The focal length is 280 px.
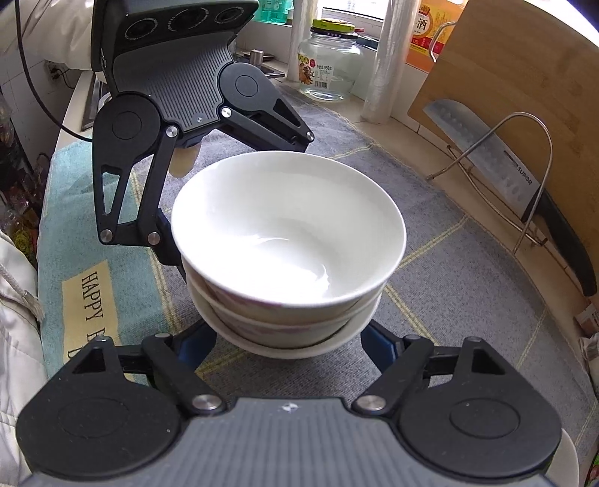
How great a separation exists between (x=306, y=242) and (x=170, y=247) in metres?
0.078

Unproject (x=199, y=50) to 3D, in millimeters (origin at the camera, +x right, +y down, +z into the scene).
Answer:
(-59, -136, 139)

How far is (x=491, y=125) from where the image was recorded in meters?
0.230

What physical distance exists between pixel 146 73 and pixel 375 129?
0.361 metres

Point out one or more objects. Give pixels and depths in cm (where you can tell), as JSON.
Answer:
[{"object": "wooden board", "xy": [524, 75]}, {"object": "wire rack", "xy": [517, 176]}, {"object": "glass jar", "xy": [330, 67]}, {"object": "teal mat", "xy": [86, 225], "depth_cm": 22.6}]

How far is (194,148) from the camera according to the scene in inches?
7.55

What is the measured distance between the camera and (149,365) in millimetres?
87

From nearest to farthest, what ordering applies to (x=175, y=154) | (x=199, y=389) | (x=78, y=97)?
(x=199, y=389), (x=175, y=154), (x=78, y=97)

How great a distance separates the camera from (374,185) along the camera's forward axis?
5.29 inches

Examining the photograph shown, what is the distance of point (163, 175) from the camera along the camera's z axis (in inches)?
5.54

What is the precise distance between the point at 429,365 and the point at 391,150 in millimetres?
342

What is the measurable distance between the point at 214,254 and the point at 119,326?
110 mm

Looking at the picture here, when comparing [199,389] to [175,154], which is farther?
[175,154]

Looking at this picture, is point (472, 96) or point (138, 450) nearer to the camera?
point (138, 450)

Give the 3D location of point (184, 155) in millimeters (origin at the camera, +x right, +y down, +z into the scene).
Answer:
(-80, -77, 191)

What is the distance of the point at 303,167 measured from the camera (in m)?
0.148

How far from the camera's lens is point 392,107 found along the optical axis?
388mm

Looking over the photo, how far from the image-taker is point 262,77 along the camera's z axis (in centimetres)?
17.3
